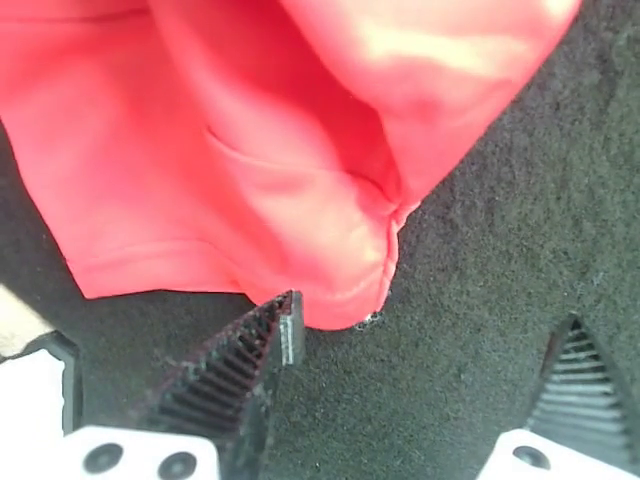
### How far off is the surface at (200,454) from whoever took this picture in centimeters?
Maybe 7.5 cm.

### Could you estimate how far the surface at (568,76) is from the camera in centimeters?
Somewhere near 14.3 cm.

### In this picture, how far from the camera is the surface at (464,291) in centimeters?
Depth: 16.0 cm.

### Which is nearer to the camera, would you say: the surface at (257,416) or the surface at (516,190)?
the surface at (257,416)

### Between the surface at (57,57) and the surface at (464,291), what's the distance in centimeters?
Roughly 16.5 cm.

### Distance from the surface at (256,121) to the surface at (516,190) in centimeters?
Close to 8.9 cm.

